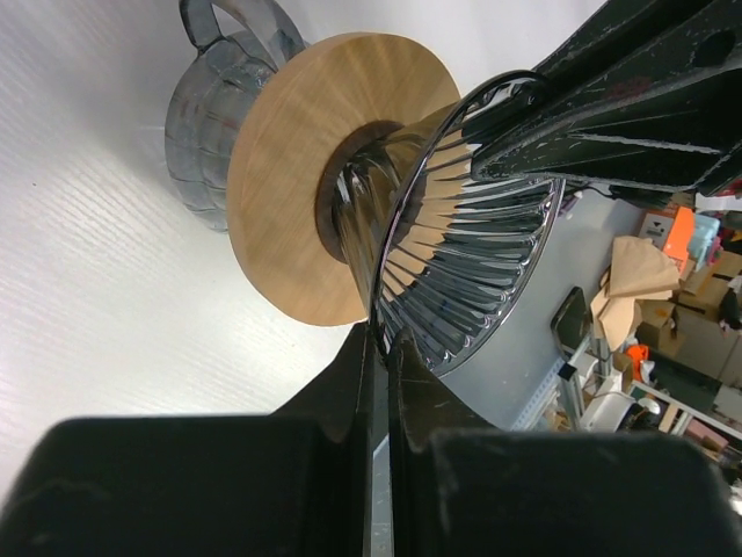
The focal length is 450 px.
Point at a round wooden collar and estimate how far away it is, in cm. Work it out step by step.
Position in the image: (351, 81)
Edges: (269, 300), (383, 34)
Apparent size = sqrt((383 - 269)**2 + (300 - 34)**2) = 289 px
True size ~ 9.9 cm
Depth = focal length * true size / apparent size = 450 * 9.9 / 289 = 15.4 cm
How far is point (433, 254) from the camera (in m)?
0.193
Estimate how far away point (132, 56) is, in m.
0.193
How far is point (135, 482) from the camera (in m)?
0.031
